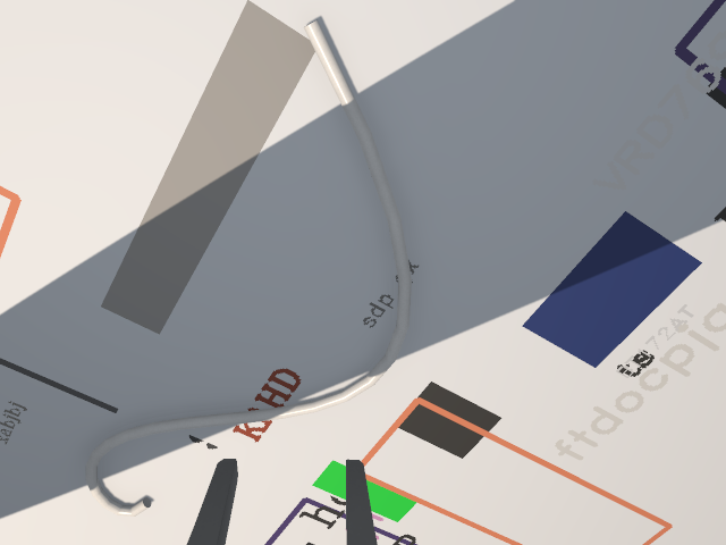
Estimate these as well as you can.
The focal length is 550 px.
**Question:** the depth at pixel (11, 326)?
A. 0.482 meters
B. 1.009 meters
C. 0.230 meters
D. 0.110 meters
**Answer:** C. 0.230 meters

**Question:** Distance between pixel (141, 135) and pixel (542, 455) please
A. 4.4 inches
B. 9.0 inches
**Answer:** B. 9.0 inches

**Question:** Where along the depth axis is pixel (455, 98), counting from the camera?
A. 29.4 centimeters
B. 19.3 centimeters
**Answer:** B. 19.3 centimeters

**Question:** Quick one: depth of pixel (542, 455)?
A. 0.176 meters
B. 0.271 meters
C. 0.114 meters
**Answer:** B. 0.271 meters

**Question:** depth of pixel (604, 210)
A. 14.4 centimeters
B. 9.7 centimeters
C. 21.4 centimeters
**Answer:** C. 21.4 centimeters

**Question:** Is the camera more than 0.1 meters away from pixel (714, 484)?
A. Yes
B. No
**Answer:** A. Yes

